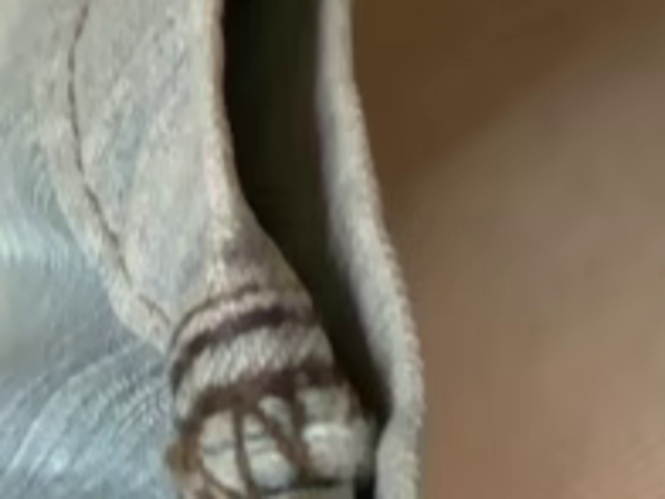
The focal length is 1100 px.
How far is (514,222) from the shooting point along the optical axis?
33.7 centimetres

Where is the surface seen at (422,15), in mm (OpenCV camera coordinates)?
(27, -69, 323)

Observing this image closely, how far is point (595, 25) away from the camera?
309 millimetres

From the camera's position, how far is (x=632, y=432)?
1.145 feet

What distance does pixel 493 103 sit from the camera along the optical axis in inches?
12.81

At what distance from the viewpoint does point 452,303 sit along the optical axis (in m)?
0.352

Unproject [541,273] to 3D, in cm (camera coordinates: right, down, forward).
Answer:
(6.4, 0.7, 34.0)

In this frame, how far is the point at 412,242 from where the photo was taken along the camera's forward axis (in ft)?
1.149

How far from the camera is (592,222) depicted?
1.080 feet

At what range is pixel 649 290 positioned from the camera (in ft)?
1.086

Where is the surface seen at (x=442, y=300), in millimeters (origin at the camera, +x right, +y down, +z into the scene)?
(35, 16, 353)

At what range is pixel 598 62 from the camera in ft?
1.024
